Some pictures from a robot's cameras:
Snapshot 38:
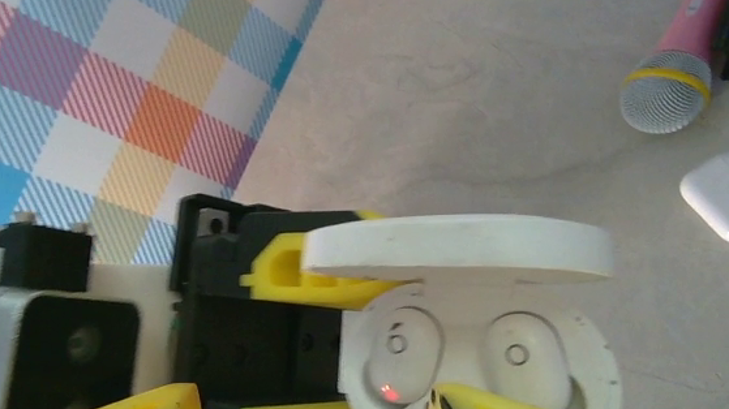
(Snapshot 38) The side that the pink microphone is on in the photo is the right.
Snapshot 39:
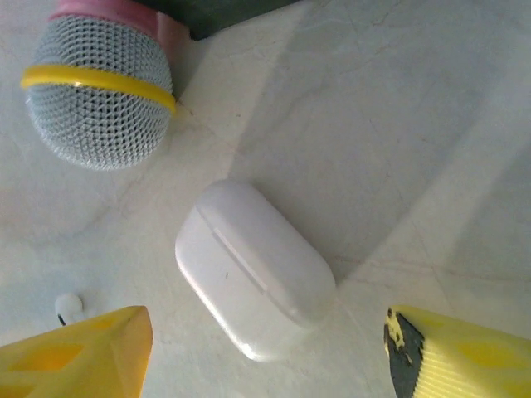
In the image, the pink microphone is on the left.
